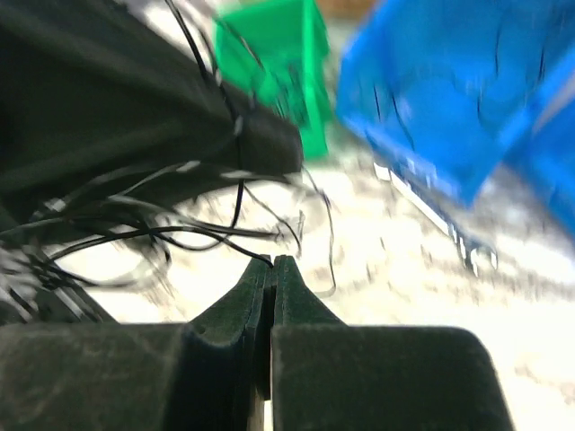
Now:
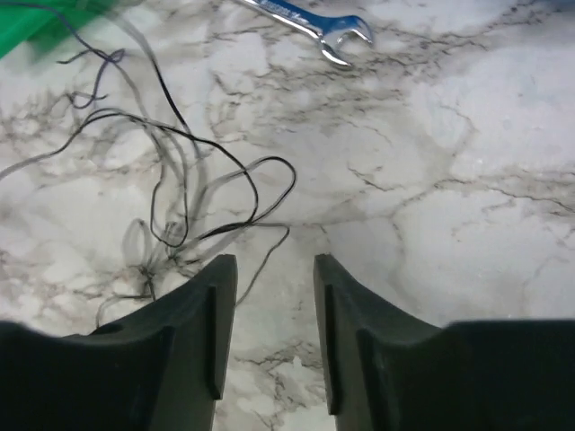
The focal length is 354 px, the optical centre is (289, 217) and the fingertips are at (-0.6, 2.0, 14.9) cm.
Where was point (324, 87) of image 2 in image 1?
[455, 277]
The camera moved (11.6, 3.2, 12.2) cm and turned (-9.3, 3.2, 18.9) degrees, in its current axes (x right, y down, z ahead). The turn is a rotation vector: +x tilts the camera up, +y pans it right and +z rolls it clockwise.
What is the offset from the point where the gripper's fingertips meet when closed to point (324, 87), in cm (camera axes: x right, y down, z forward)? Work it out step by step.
Same point in image 1: (455, 277)
Lens distortion: small
With the camera's turn undone = (455, 277) rotated by (9.3, -3.2, -18.9) degrees = (432, 167)
Parallax in x = 432 - 324 = 108 px
Pixels from centre = 432 - 289 = 143 px
Depth = (focal length * move right - pixels from centre * move ahead) / parallax = (354 * 11.6 - 143 * 12.2) / 108 = (4106.4 - 1744.6) / 108 = 2361.8 / 108 = 21.9 cm
Right of the camera = (x - centre x) * depth / focal length = (324 - 289) * 21.9 / 354 = 2.2 cm
Down from the camera = (y - centre y) * depth / focal length = (87 - 217) * 21.9 / 354 = -8.0 cm
From the fingertips = (right, down, depth) - fingertips = (2.2, -8.0, 21.9) - (-0.6, 2.0, 14.9) = (2.8, -10.0, 7.0) cm
Between the fingers? no
